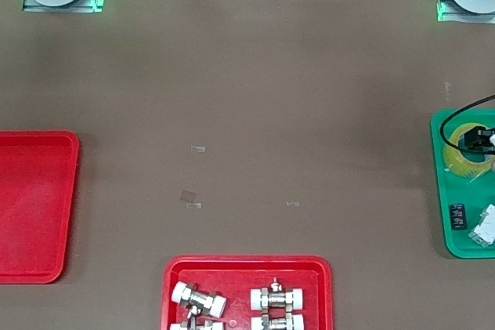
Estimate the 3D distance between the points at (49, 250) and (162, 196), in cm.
25.6
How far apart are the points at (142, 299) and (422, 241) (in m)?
0.593
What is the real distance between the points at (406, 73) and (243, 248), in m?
0.563
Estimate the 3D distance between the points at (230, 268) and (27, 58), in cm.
71.5
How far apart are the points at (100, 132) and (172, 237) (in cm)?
30.2
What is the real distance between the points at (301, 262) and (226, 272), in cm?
15.6
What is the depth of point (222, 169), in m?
1.134
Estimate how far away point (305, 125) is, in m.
1.168
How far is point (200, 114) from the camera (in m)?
1.176
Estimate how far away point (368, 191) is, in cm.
111.3
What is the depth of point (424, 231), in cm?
108.3
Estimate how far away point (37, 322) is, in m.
1.024
